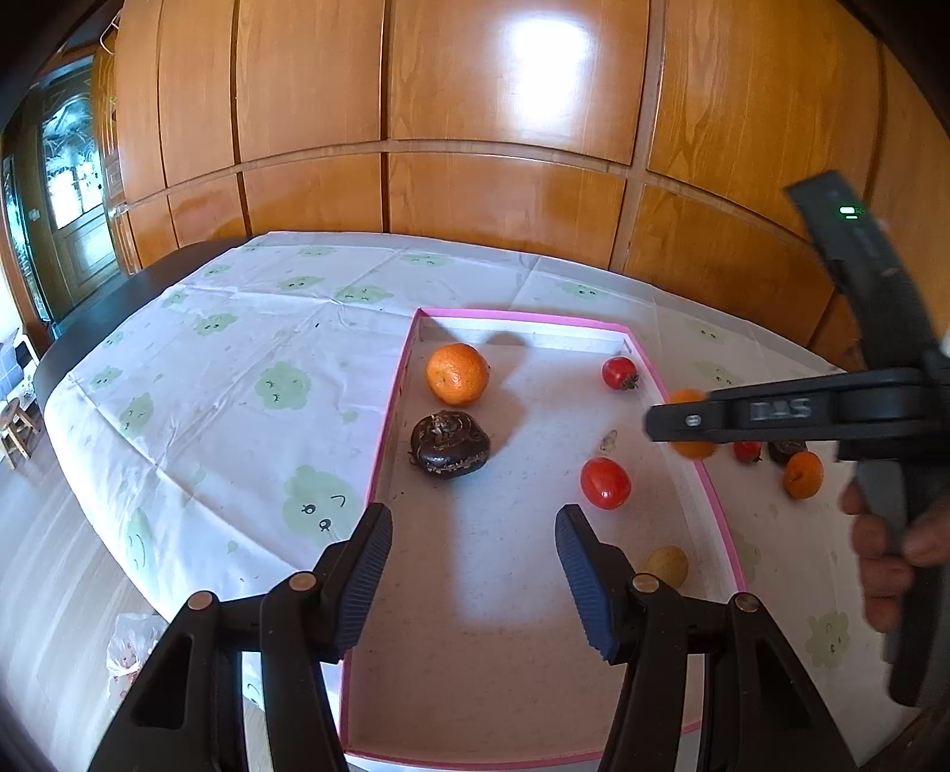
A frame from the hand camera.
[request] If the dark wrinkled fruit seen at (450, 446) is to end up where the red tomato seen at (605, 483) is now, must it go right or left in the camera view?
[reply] Right.
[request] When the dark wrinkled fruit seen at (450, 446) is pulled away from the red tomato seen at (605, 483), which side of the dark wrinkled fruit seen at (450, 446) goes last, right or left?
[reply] Right.
